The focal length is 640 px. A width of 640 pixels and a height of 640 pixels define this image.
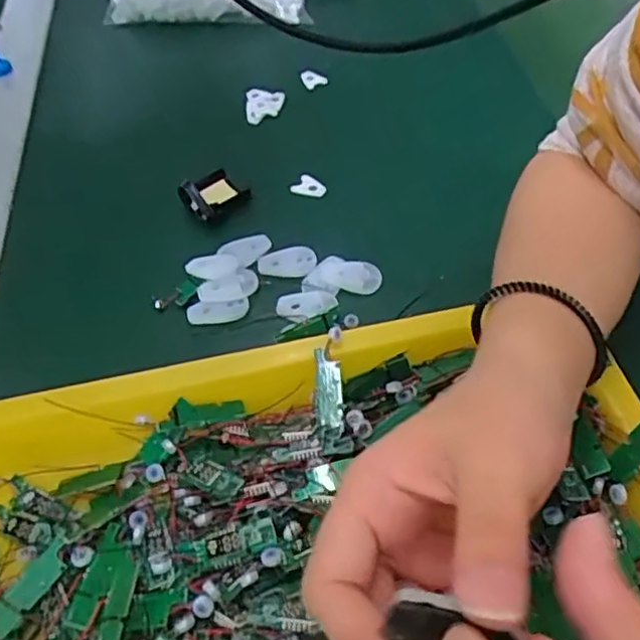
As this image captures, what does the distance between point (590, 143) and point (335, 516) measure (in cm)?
22.1

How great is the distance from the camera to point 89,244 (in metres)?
0.75

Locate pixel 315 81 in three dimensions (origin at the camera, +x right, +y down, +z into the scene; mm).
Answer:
(-4, -196, 533)

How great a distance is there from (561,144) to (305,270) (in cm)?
16.0

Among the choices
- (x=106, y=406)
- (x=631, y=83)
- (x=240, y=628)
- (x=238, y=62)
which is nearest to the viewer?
(x=240, y=628)

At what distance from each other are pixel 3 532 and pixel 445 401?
0.21 metres

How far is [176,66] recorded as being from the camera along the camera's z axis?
0.67 m

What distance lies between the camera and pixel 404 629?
0.15 meters

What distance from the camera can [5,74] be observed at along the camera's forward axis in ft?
1.95

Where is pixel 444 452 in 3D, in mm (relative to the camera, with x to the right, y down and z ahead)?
(38, 40, 194)

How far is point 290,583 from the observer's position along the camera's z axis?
0.26 m

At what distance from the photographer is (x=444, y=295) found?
38.8 cm

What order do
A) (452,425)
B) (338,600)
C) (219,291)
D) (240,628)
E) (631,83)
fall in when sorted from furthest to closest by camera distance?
(219,291) → (631,83) → (240,628) → (452,425) → (338,600)

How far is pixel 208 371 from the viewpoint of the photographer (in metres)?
0.32

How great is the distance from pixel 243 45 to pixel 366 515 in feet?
1.95

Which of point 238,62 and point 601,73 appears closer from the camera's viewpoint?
point 601,73

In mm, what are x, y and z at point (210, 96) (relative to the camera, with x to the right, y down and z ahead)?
(-124, -254, 739)

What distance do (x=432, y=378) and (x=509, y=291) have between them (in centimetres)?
7.0

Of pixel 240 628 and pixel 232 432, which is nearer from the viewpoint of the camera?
pixel 240 628

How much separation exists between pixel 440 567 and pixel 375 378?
0.12 meters

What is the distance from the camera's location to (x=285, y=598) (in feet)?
0.83

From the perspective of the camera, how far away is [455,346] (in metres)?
0.33

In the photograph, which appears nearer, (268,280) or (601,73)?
(601,73)
